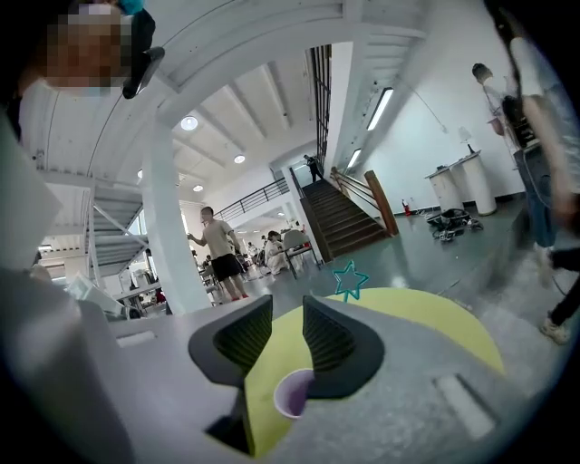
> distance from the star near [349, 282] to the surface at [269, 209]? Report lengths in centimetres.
I get 560.7 centimetres.
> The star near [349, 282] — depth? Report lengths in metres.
The camera is 1.356 metres from the star near [349, 282].
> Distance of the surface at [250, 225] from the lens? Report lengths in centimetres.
It's roughly 696.8 centimetres from the lens.
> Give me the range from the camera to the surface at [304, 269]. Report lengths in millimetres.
The depth is 2472 millimetres.
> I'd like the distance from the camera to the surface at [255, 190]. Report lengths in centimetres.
Roughly 676.5 centimetres from the viewpoint.
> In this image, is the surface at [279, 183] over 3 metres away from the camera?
yes
